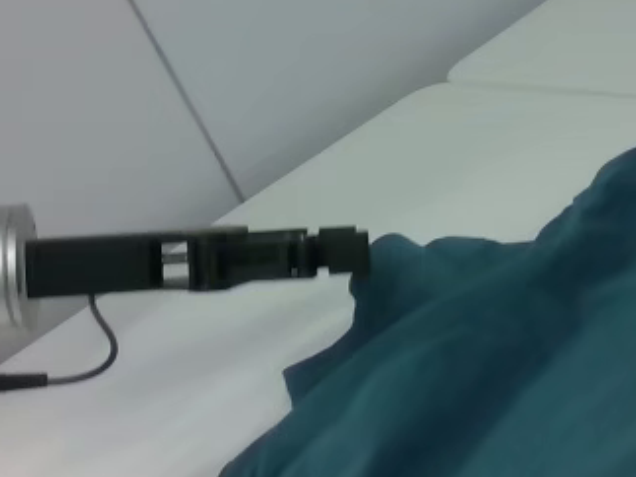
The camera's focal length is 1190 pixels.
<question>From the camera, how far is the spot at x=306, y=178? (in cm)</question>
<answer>The spot at x=306, y=178 is at a depth of 86.2 cm.</answer>
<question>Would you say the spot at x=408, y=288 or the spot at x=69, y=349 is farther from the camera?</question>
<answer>From the camera's viewpoint, the farther of the spot at x=408, y=288 and the spot at x=69, y=349 is the spot at x=69, y=349.</answer>
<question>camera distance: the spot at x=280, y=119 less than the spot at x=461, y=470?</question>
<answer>no</answer>
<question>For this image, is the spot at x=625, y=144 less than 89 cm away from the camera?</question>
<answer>yes</answer>
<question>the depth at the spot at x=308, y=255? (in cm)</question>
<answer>The camera sees the spot at x=308, y=255 at a depth of 53.7 cm.</answer>
